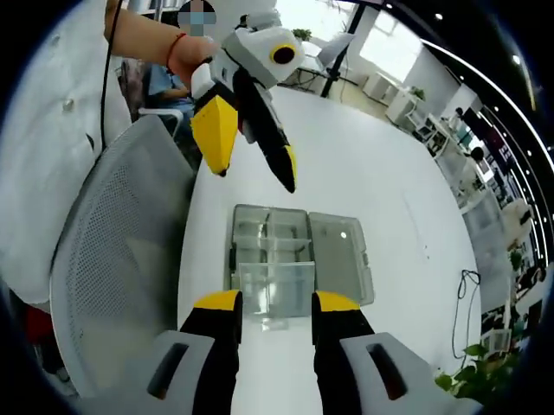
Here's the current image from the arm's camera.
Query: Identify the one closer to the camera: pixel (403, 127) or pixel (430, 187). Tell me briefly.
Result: Pixel (430, 187) sits closer.
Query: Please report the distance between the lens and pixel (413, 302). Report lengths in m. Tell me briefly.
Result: 0.299 m or so.
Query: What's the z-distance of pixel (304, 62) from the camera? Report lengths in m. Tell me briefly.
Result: The camera is 0.644 m from pixel (304, 62).
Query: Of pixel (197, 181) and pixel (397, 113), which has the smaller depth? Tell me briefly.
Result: Pixel (197, 181), it seems.
